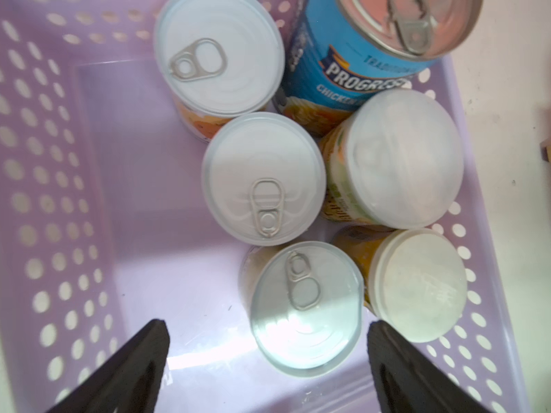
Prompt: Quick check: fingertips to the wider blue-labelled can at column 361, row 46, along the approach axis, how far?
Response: Looking down the gripper's axis, the fingertips are behind the wider blue-labelled can at column 361, row 46 by 2.6 in.

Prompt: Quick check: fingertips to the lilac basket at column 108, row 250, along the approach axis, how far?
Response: Looking down the gripper's axis, the fingertips are behind the lilac basket at column 108, row 250 by 3.0 in.

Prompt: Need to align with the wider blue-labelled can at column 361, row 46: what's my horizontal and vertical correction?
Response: To line the gripper up with the wider blue-labelled can at column 361, row 46, it should move 1.7 in to the right and 4.0 in up.

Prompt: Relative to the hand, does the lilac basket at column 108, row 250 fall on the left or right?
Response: Compared with the jaws, the lilac basket at column 108, row 250 is off to the left.

